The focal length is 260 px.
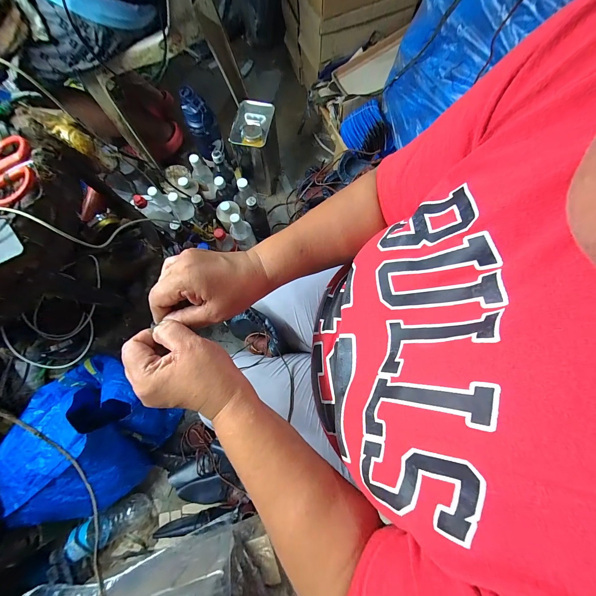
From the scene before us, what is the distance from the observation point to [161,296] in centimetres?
23.3

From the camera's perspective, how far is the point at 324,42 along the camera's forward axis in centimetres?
78.5

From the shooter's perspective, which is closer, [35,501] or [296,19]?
[35,501]

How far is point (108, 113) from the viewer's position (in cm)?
74.1

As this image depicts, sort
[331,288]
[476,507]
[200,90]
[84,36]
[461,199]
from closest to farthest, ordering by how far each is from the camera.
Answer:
[476,507], [461,199], [331,288], [84,36], [200,90]

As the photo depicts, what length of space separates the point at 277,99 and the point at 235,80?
25.8 cm

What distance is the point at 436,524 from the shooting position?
0.461 feet

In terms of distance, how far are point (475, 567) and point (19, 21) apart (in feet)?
3.240

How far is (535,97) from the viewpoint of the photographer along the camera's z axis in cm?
14.6

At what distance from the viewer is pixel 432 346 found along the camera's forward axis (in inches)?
6.90

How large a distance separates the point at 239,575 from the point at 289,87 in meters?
1.446

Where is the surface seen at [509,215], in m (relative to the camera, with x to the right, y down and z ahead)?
(0.123, -0.048, 0.149)

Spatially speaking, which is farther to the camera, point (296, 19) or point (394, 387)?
point (296, 19)

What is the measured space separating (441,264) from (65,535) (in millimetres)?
1151

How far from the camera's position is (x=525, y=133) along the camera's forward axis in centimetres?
15.0

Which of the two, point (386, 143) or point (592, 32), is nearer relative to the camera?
point (592, 32)

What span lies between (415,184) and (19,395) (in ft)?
3.563

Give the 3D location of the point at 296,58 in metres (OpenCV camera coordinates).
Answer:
(-0.008, -0.962, 1.029)

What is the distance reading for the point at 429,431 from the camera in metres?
0.153

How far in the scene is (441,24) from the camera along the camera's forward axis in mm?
494

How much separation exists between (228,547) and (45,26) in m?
1.104

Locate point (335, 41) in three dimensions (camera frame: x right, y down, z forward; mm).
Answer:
(117, -791, 790)

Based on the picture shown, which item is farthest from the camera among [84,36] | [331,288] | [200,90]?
[200,90]
